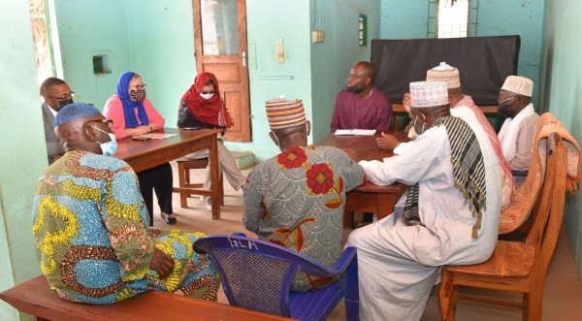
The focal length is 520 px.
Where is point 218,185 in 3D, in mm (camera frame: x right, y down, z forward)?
(-688, 240, 4902)

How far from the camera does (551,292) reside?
320cm

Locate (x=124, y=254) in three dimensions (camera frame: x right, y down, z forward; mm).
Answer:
(-598, 338, 1852)

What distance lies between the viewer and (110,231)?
1.84 m

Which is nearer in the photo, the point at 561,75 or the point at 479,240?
the point at 479,240

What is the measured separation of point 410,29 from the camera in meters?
8.90

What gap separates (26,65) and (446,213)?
2290 millimetres

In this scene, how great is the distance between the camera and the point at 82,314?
6.61 feet

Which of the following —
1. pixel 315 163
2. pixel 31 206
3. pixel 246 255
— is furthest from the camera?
pixel 31 206

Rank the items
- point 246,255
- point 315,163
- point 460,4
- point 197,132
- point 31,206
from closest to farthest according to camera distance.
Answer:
point 246,255
point 315,163
point 31,206
point 197,132
point 460,4

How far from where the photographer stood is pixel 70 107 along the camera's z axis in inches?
83.4

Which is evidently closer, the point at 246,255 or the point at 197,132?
the point at 246,255

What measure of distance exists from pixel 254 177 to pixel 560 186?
1.32m

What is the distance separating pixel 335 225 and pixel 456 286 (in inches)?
36.5

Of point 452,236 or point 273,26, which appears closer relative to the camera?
point 452,236

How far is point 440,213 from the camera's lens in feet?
8.24

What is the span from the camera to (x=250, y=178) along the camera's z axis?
2.31 m

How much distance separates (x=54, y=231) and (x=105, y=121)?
57 cm

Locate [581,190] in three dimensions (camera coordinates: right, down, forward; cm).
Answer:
(192, 20, 341)

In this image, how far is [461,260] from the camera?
94.3 inches

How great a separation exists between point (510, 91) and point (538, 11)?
509 centimetres

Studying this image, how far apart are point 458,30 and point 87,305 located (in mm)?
7923

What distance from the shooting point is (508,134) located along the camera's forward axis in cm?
380
